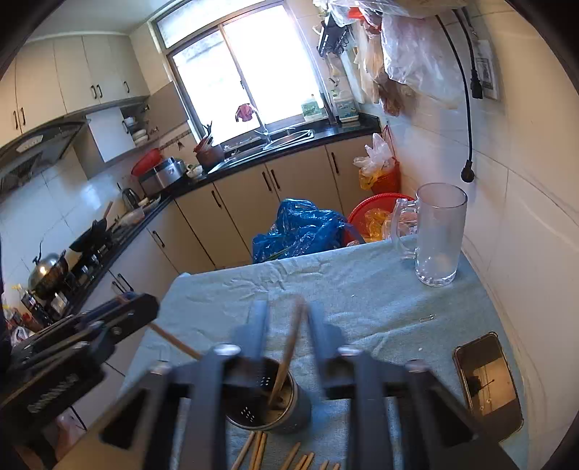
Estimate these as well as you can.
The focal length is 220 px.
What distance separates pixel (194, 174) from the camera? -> 1488 millimeters
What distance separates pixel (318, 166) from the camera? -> 1219 millimeters
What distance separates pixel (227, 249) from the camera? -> 1678 millimeters
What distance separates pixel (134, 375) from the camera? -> 341 millimeters
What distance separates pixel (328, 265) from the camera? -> 436 millimeters
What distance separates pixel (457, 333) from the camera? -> 231 millimeters
